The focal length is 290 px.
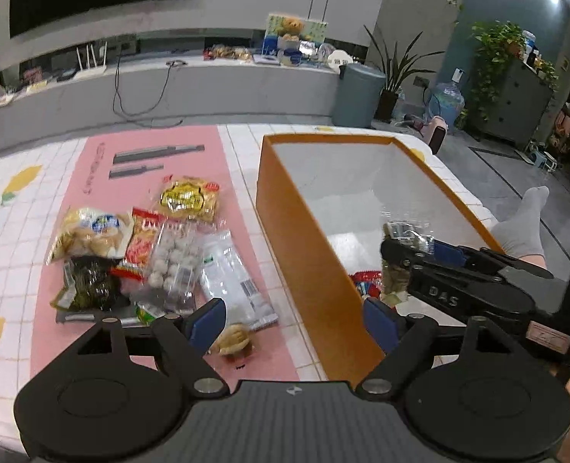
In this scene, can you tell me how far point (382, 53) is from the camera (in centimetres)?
160.3

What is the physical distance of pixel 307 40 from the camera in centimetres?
147.3

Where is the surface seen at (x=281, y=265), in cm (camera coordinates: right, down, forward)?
(-0.4, 4.0, 33.1)

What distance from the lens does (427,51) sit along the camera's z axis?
166.3 cm

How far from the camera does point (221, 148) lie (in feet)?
1.646

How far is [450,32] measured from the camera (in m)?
1.550

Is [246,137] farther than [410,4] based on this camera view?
No

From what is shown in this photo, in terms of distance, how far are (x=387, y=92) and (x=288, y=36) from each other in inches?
29.71

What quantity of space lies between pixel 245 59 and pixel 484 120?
207.4cm

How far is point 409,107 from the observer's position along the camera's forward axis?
2.023 m

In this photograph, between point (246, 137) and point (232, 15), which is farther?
point (232, 15)

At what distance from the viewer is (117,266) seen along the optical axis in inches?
10.72

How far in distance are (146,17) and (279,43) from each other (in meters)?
0.800

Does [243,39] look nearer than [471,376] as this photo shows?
No

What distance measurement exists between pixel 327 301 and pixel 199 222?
0.180 metres

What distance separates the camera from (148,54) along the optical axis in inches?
53.65

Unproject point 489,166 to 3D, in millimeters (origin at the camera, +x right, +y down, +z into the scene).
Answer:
(1558, -505, 1749)

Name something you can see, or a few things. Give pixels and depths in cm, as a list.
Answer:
- pink mat (101, 178): 40.2 cm
- blue label (106, 222): 30.1 cm
- white wrapped packet (231, 277): 30.7 cm
- dark green packet (87, 283): 25.2 cm
- yellow bag (189, 199): 35.8 cm
- orange box (311, 262): 25.0 cm
